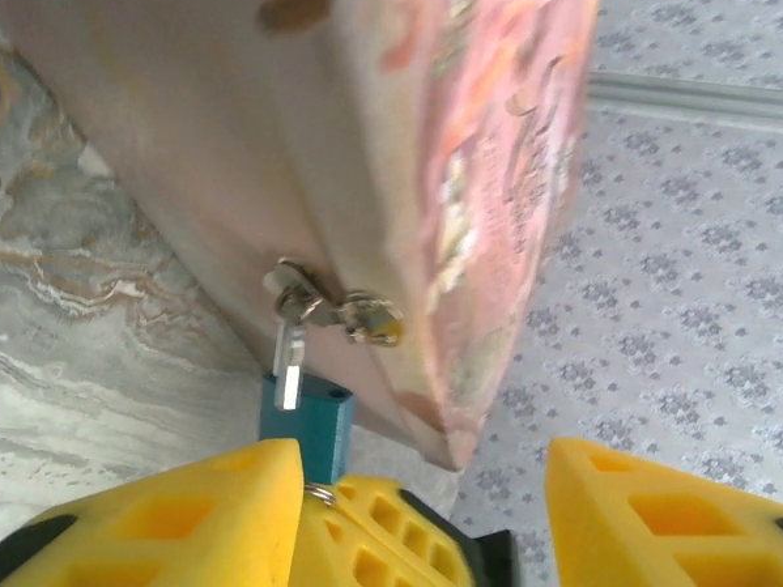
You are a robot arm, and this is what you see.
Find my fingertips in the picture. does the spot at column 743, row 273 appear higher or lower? higher
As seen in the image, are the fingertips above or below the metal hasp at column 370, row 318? below
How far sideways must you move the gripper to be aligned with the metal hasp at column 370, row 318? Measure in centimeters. 1.2 cm left
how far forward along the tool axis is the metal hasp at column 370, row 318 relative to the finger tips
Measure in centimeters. 2.9 cm
